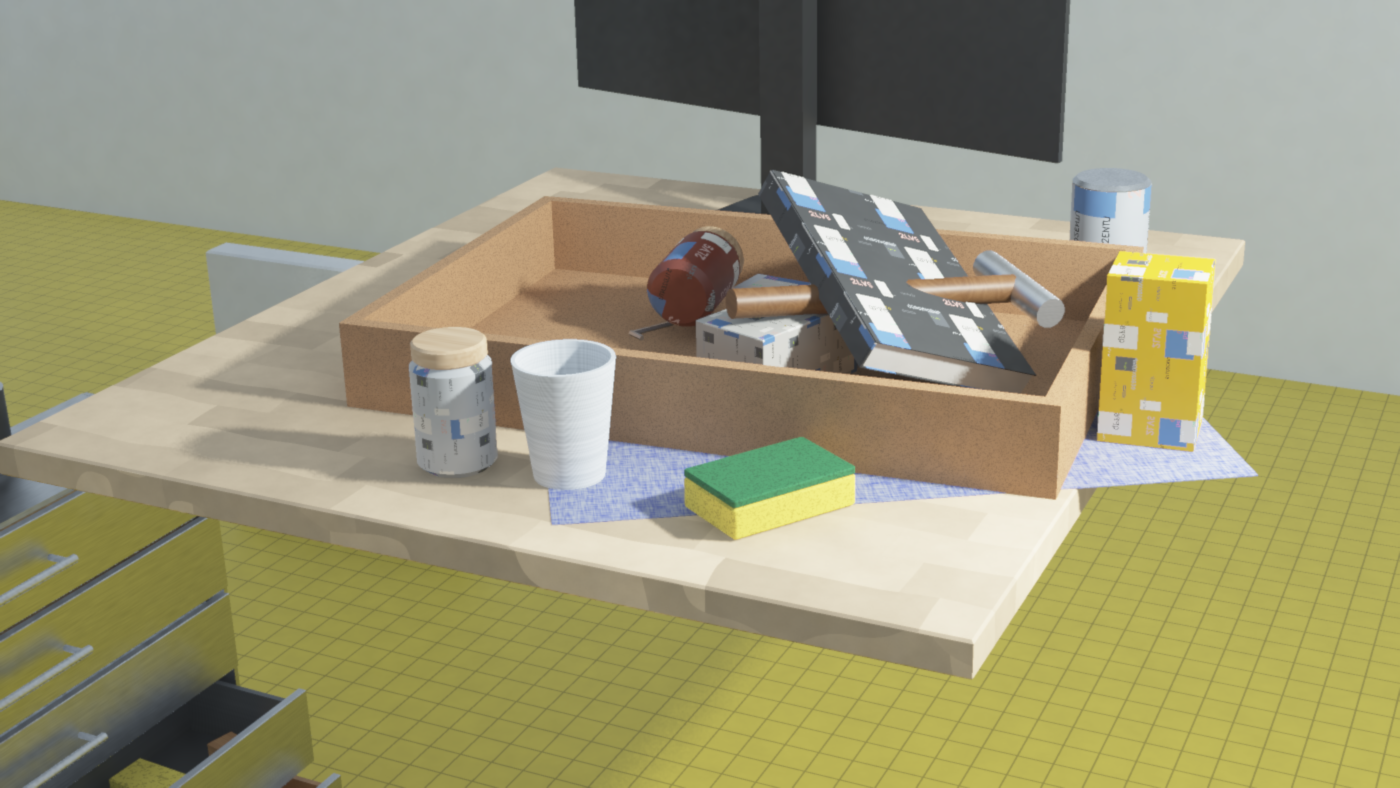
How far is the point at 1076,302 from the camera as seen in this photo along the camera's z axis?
171.9 cm

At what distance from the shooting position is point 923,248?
5.373 ft

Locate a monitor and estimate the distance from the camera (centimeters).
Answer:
(842,69), 190.4 centimeters

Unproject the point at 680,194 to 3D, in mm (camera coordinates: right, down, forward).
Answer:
(-23, -231, 2162)

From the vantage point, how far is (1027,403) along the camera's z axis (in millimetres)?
1355

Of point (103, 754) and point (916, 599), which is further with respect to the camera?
point (103, 754)

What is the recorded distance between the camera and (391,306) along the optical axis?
5.248 ft

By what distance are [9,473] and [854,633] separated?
73.9 centimetres

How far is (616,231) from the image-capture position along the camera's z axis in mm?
1864

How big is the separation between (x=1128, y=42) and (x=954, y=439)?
2.855m

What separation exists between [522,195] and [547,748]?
99.8cm

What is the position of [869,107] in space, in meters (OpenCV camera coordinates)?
(0.172, -0.291, 1.897)

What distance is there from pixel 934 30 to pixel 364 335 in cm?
65.4

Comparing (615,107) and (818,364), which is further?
(615,107)

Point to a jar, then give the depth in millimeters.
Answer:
(453, 402), 1406 millimeters

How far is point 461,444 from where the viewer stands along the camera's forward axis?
55.87 inches

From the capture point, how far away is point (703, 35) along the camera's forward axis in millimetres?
2003

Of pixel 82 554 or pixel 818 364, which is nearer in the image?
pixel 818 364

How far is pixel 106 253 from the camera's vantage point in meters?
5.208
